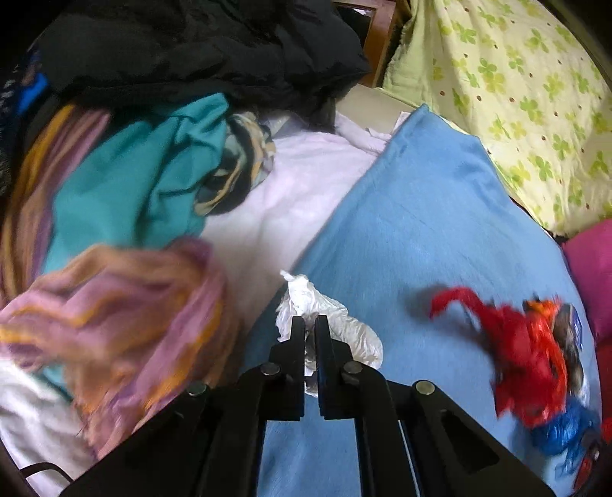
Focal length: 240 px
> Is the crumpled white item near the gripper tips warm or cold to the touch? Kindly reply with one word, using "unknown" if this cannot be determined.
Unknown
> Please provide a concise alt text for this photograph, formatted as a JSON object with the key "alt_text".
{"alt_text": "A black gripper in front of a crumpled white item, with piled fabrics on the left and crumpled red and blue items on the right"}
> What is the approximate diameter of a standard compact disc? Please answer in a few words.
About 12 centimetres
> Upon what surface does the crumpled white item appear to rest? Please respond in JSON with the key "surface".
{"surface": "blue fabric"}
> Tell me how far into the scene the crumpled white plastic bag at (x=357, y=333) sits, measured from the camera. Use m.
0.121 m
> Is the blue blanket at (x=420, y=229) more than 0.2 m from where the picture was taken? Return a boolean.
True
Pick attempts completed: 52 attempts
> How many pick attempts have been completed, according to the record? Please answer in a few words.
52 attempts
